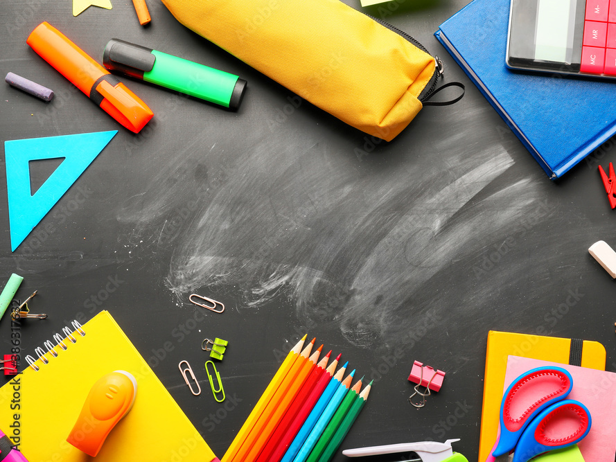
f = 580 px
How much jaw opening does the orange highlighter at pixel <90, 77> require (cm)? 2.4 cm
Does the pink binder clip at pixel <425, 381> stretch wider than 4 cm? no
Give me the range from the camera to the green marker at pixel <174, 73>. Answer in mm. 458 mm
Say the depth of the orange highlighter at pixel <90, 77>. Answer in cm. 45.7 cm
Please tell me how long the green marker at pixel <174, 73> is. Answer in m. 0.115 m
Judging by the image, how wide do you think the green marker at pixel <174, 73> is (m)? 0.024 m
